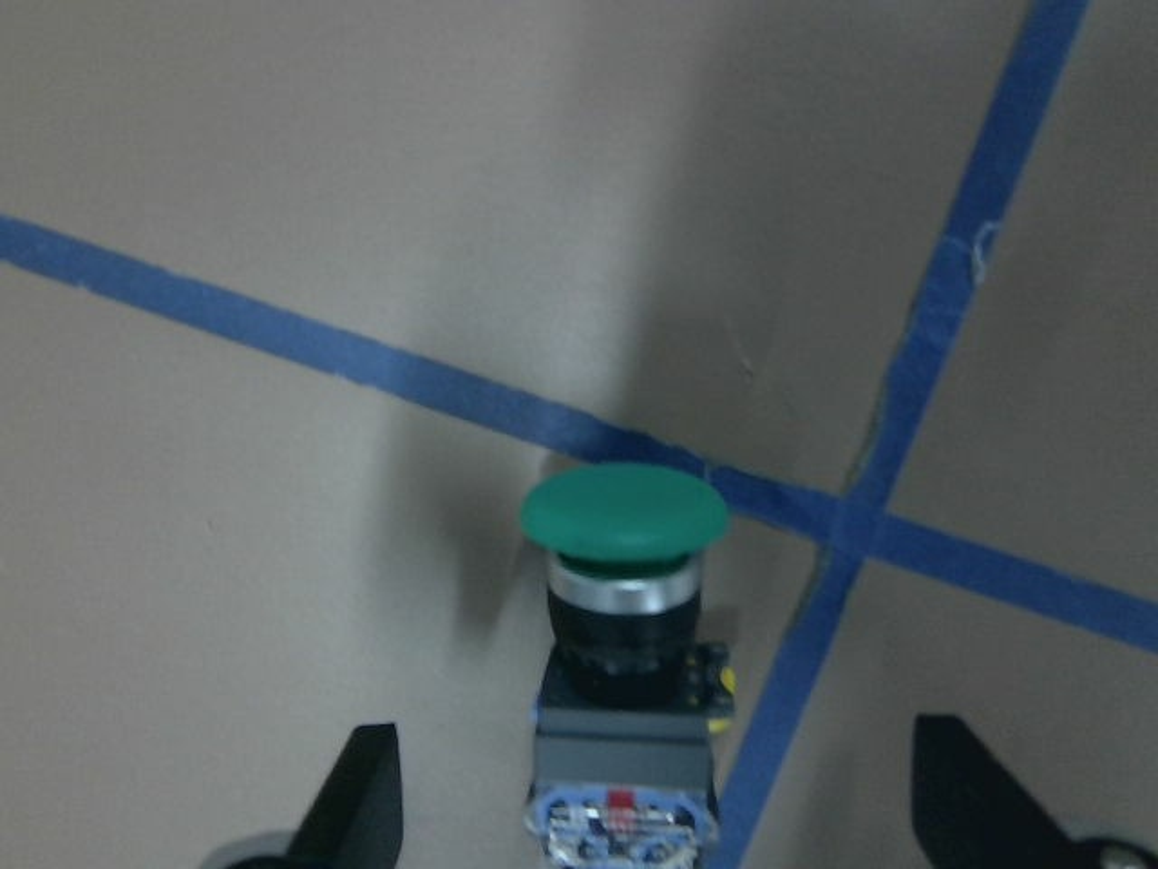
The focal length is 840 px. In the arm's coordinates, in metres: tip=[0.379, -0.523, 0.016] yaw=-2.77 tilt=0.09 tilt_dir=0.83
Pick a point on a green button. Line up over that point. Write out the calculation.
Green button: pixel (617, 515)
Spot straight below the gripper: (649, 738)
Gap right in the image ~ -0.005 m
Gap up in the image ~ 0.045 m
Image right, in the arm's axes = (cos(yaw), sin(yaw)) = (cos(-2.77), sin(-2.77)) = (-0.932, -0.363)
Image up, in the arm's axes = (-sin(yaw), cos(yaw)) = (0.363, -0.932)
Move = gap right * image right + gap up * image up = -0.005 * (-0.932, -0.363) + 0.045 * (0.363, -0.932) = (0.021, -0.040) m
Goal = tip + move = (0.379, -0.523) + (0.021, -0.040) = (0.400, -0.563) m
Distance to move = sqrt(0.021**2 + (-0.040)**2) = 0.045 m
Lined up already (within 0.02 m)? 0.045 >= 0.02, so no
